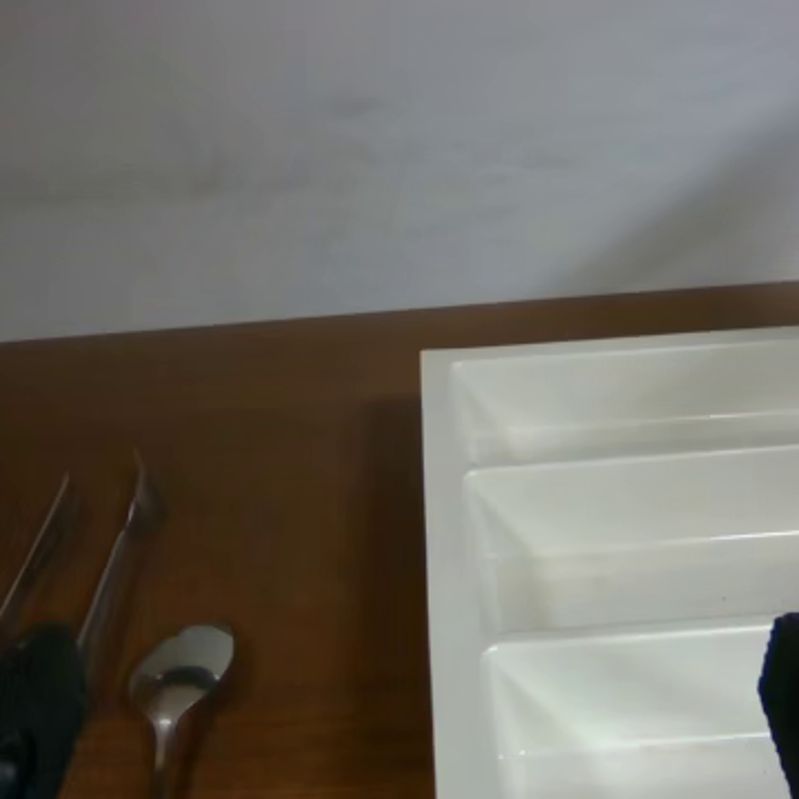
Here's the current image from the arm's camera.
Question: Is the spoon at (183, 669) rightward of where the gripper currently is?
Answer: No.

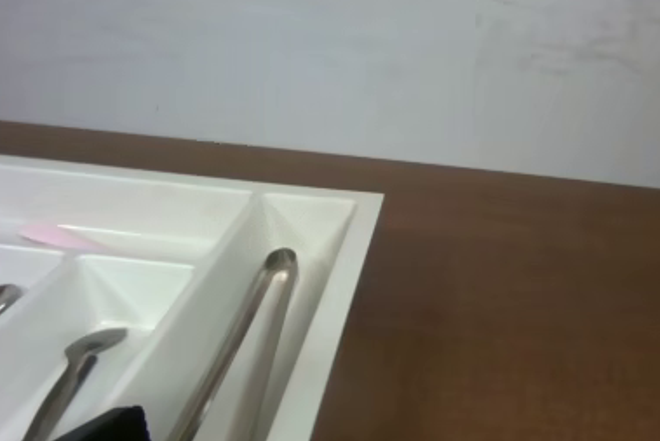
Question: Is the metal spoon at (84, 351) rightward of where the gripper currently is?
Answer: No.

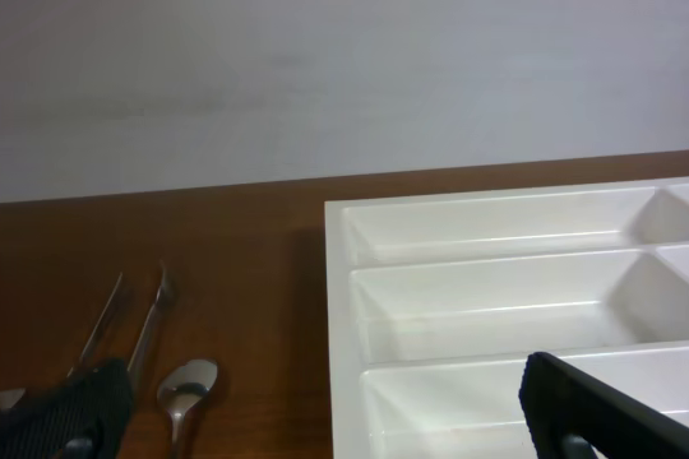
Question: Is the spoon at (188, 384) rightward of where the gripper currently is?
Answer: No.

